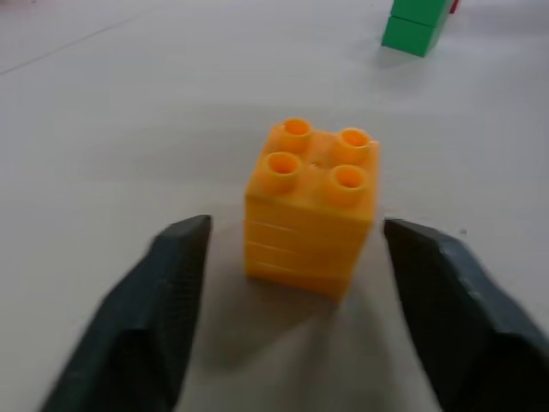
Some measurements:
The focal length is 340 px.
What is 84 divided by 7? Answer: It is 12.
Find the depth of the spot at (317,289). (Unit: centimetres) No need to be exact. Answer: 10
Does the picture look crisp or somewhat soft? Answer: The picture looks somewhat soft, with the dark gripper fingers especially blurry.
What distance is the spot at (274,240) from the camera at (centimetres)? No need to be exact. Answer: 9
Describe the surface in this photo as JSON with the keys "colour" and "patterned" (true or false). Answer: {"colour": "pale grey or white", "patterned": false}
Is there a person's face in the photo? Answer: No, there is no face in the photo.
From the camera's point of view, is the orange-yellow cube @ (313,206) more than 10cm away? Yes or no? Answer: No
